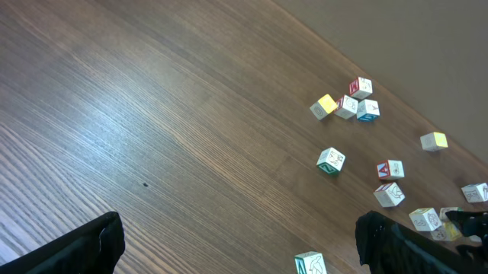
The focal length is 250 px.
Would the gripper be moving toward the green-faced cube at 332,158 if it traveled left?
a: No b: Yes
a
Is my hand over to the left of the pale wooden cube at 309,261?
a: Yes b: No
a
To head to the pale wooden cube at 309,261, should the green-faced cube at 332,158 move down or up in the image?
a: down b: up
a
